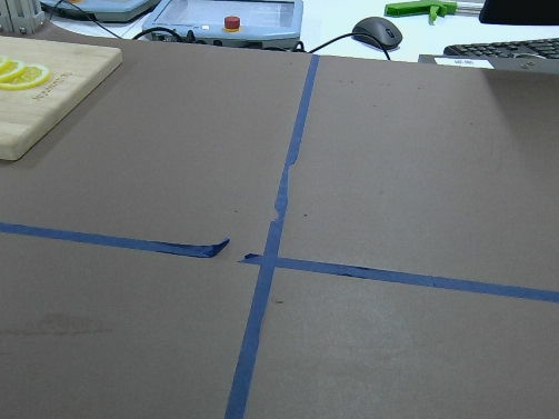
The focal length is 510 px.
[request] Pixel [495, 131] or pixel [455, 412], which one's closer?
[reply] Pixel [455, 412].
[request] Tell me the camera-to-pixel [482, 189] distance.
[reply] 44.8 cm.
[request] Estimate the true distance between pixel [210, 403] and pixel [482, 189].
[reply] 30.2 cm.
